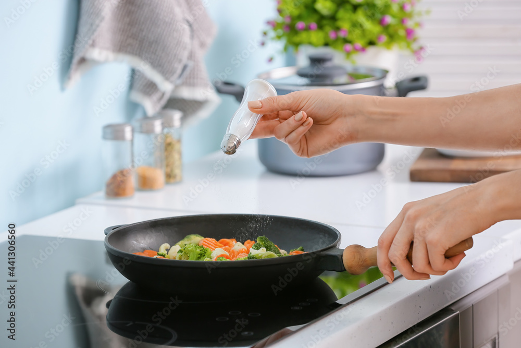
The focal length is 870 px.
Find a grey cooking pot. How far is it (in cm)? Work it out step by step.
Position in the image: (335, 82)
Edge pixels: (259, 140), (426, 77)
Span in pixels = √((426 - 259)² + (140 - 77)²) = 178 px
Real span ≈ 29.7 cm
Distance = focal length · real span / span in pixels = 870 · 29.7 / 178 = 145.2 cm
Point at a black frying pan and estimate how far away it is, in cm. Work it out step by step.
Position in the image: (232, 271)
Edge pixels: (110, 255), (467, 248)
Span in pixels = √((467 - 110)² + (255 - 248)²) = 357 px
Real span ≈ 38.9 cm
Distance = focal length · real span / span in pixels = 870 · 38.9 / 357 = 94.8 cm
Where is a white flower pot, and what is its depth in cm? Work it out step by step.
Position in the image: (359, 58)
Edge pixels: (297, 52), (397, 63)
Span in pixels = √((397 - 297)² + (63 - 52)²) = 101 px
Real span ≈ 20.4 cm
Distance = focal length · real span / span in pixels = 870 · 20.4 / 101 = 175.7 cm
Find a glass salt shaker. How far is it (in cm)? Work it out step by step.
Position in the image: (245, 116)
Edge pixels: (225, 153), (264, 80)
Span in pixels = √((264 - 225)² + (153 - 80)²) = 83 px
Real span ≈ 9.8 cm
Distance = focal length · real span / span in pixels = 870 · 9.8 / 83 = 102.7 cm
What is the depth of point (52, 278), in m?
1.026
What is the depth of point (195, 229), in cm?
108.1
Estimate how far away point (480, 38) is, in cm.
194.3
